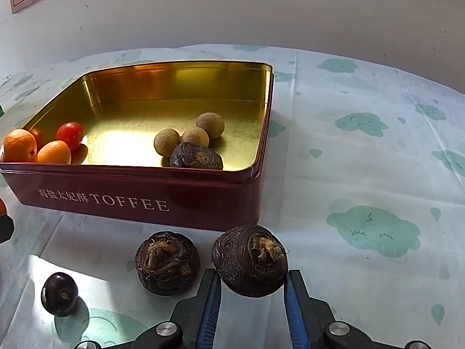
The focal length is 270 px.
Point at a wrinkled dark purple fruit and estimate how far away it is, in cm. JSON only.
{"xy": [188, 155], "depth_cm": 18.1}
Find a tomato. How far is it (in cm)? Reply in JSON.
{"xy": [71, 133], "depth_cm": 22.0}
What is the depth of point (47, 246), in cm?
16.2
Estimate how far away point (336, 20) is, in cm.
45.0
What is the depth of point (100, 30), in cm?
53.1
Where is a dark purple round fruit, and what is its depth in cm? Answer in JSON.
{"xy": [59, 292], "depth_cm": 12.3}
